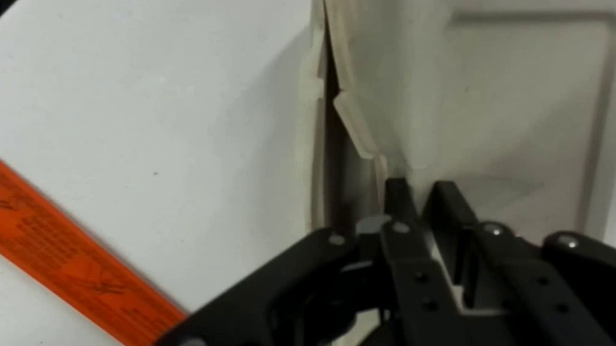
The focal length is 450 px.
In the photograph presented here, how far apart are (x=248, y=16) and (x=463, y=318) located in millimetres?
162

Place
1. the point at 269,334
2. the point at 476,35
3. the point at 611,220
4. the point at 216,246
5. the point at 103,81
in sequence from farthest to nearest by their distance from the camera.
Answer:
1. the point at 611,220
2. the point at 216,246
3. the point at 103,81
4. the point at 476,35
5. the point at 269,334

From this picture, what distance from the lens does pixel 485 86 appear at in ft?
0.491

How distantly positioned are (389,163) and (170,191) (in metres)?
0.110

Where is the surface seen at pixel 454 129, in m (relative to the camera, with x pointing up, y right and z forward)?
(0.015, 0.051, 0.154)

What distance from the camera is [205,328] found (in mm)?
90

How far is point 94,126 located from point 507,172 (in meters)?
0.172

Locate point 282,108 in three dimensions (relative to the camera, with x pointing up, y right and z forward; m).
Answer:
(0.032, -0.012, 0.220)

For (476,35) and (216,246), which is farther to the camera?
(216,246)

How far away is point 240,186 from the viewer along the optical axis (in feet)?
0.748

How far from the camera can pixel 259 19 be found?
20.4 centimetres

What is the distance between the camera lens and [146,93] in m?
0.203

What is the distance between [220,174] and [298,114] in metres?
0.049

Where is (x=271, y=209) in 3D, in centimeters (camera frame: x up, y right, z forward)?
(-1.9, -1.9, 23.7)

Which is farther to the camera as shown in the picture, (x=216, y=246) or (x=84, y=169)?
(x=216, y=246)

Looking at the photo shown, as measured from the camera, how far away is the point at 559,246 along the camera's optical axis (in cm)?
11.3

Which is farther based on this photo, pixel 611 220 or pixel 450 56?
pixel 611 220

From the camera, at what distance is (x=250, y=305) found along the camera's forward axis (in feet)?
0.315

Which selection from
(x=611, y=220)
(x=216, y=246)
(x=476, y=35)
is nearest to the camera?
(x=476, y=35)

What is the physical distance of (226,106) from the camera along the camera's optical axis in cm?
21.3

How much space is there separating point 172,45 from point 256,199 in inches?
3.29

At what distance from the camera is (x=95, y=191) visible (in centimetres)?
21.1

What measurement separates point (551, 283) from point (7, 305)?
9.06 inches
